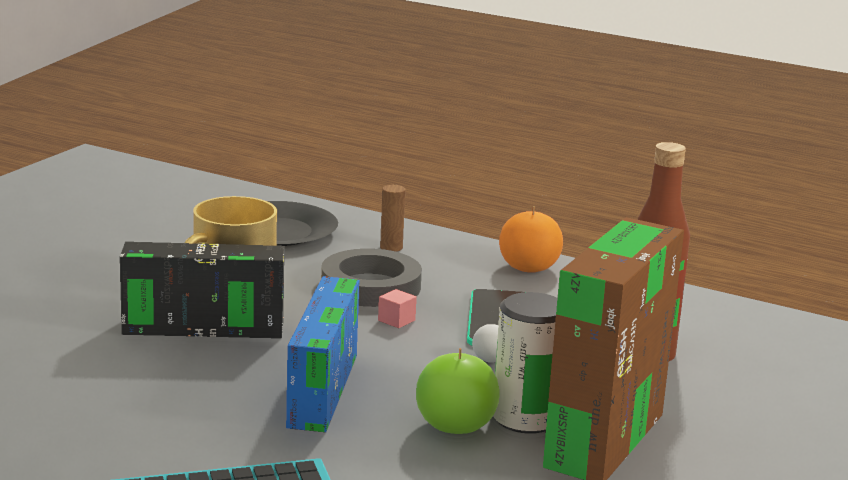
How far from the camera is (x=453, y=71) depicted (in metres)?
5.74

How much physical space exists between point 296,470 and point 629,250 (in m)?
0.36

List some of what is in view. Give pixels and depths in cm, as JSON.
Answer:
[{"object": "box", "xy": [202, 290], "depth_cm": 160.7}, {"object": "can", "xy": [525, 360], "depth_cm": 143.1}]

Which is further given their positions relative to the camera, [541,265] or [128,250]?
[541,265]

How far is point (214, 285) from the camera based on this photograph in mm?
1606

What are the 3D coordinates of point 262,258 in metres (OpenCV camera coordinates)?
(-0.169, 0.019, 1.601)

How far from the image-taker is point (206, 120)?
5022mm

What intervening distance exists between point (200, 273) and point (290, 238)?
302 millimetres

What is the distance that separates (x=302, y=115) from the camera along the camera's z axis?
201.77 inches

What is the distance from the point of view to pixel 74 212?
195.0cm

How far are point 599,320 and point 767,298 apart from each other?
2.63 meters

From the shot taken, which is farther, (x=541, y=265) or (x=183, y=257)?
(x=541, y=265)

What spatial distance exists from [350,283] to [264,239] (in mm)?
159

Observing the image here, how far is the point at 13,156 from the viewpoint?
459.6 centimetres

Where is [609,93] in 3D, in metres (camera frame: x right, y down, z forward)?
(0.673, -0.532, 5.557)

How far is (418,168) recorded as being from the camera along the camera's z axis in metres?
4.67

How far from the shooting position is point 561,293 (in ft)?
4.39

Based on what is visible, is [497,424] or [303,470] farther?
[497,424]
